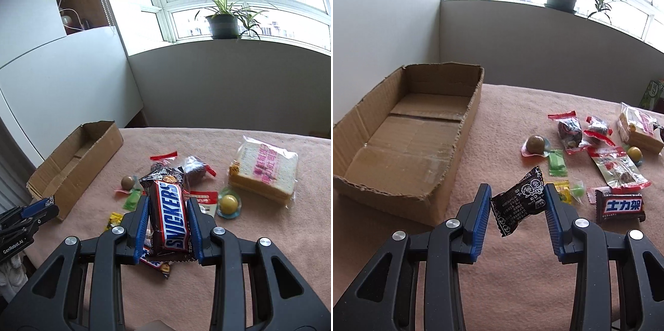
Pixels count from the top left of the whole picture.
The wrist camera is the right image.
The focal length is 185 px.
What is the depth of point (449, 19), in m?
0.580
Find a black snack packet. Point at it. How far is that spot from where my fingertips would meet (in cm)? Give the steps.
Where the fingertips would meet: pixel (517, 188), depth: about 13.1 cm
Black snack packet: pixel (519, 205), depth: about 10.9 cm
Ahead = object depth - fingertip depth = 10.9 - 13.1 = -2.2 cm
Right of the fingertips: about 0.1 cm
Down from the fingertips: about 0.5 cm
Total distance = sqrt(ahead^2 + right^2 + down^2) = sqrt((-2.2)^2 + 0.1^2 + 0.5^2) = 2.3 cm
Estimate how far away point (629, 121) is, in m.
0.287
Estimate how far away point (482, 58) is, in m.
0.713
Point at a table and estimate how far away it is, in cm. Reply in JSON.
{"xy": [520, 286], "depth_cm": 12.1}
